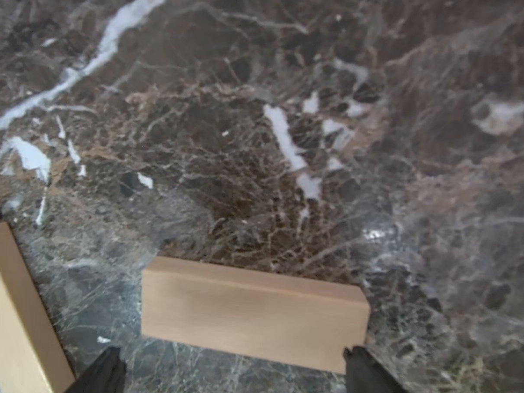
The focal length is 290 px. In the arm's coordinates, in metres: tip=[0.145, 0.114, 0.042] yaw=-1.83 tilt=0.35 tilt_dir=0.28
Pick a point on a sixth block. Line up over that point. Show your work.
Sixth block: at (254, 320)
Going straight down, the gripper lands at: (244, 325)
Gap right in the image ~ 0.004 m
Gap up in the image ~ 0.002 m
Image right, in the arm's axes = (cos(yaw), sin(yaw)) = (cos(-1.83), sin(-1.83)) = (-0.256, -0.967)
Image up, in the arm's axes = (-sin(yaw), cos(yaw)) = (0.967, -0.256)
Move = gap right * image right + gap up * image up = 0.004 * (-0.256, -0.967) + 0.002 * (0.967, -0.256) = (0.001, -0.004) m
Goal = tip + move = (0.145, 0.114) + (0.001, -0.004) = (0.146, 0.110) m
Distance to move = sqrt(0.001**2 + (-0.004)**2) = 0.004 m
Lined up to begin with (within 0.02 m)? 0.004 < 0.02, so yes
